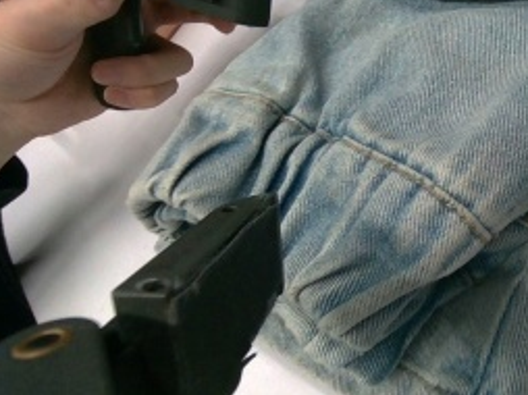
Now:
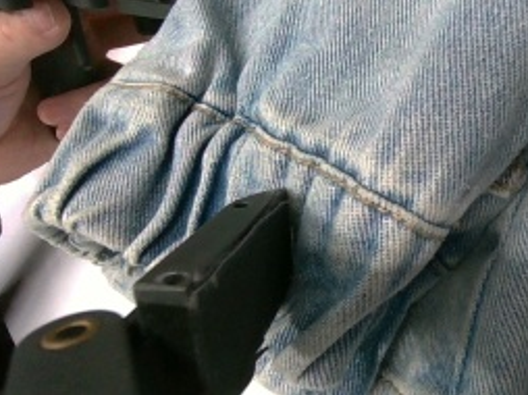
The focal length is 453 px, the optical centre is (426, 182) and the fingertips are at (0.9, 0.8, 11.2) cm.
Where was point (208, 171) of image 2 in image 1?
[294, 170]
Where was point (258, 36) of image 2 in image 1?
[350, 70]
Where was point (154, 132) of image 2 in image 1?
[251, 134]
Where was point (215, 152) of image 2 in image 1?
[300, 156]
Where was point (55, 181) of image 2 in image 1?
[168, 165]
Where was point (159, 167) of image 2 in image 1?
[251, 163]
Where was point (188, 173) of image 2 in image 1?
[274, 171]
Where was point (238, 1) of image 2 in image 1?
[330, 39]
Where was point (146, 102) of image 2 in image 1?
[248, 110]
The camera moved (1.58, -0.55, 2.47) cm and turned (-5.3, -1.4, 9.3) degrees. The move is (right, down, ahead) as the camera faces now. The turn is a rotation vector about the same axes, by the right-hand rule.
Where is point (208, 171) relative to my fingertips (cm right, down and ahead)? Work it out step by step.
Same point in image 1: (294, 170)
Lens distortion: small
Without the rotation = (294, 170) rotated by (5.3, 1.4, -9.3) degrees = (302, 149)
Shift in x = 302 - 208 = 94 px
Pixels from centre = 302 - 426 = -124 px
Depth = (focal length × move right - pixels from centre × move ahead) / shift = (453 × 1.58 - (-124) × 2.47) / 94 = (715.74 - (-306.28)) / 94 = 1022.02 / 94 = 10.9 cm
Right of the camera = (x - centre x) × depth / focal length = (208 - 426) × 10.9 / 453 = -5.2 cm
Down from the camera = (y - centre y) × depth / focal length = (171 - 182) × 10.9 / 453 = -0.3 cm
From the fingertips = (right, down, depth) - fingertips = (-5.2, -0.3, 10.9) - (0.9, 0.8, 11.2) = (-6.1, -1.1, -0.3) cm
Between the fingers? no
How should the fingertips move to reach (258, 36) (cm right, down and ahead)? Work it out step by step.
Same point in image 1: (350, 70)
Lens distortion: small
Without the rotation = (350, 70) rotated by (5.3, 1.4, -9.3) degrees = (339, 38)
Shift in x = 339 - 258 = 81 px
Pixels from centre = 339 - 426 = -87 px
Depth = (focal length × move right - pixels from centre × move ahead) / shift = (453 × 1.58 - (-87) × 2.47) / 81 = (715.74 - (-214.89)) / 81 = 930.63 / 81 = 11.5 cm
Right of the camera = (x - centre x) × depth / focal length = (258 - 426) × 11.5 / 453 = -4.3 cm
Down from the camera = (y - centre y) × depth / focal length = (36 - 182) × 11.5 / 453 = -3.7 cm
From the fingertips = (right, down, depth) - fingertips = (-4.3, -3.7, 11.5) - (0.9, 0.8, 11.2) = (-5.2, -4.5, 0.3) cm
Between the fingers? no
